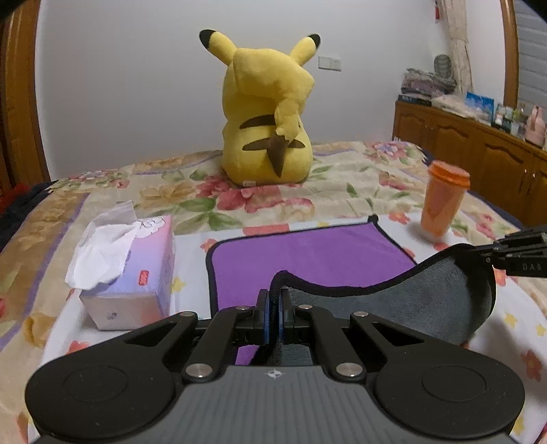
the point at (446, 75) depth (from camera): 133 cm
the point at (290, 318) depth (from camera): 10 cm
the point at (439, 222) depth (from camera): 37 cm
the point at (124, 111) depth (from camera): 118 cm
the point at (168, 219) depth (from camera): 32 cm
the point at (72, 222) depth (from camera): 42 cm
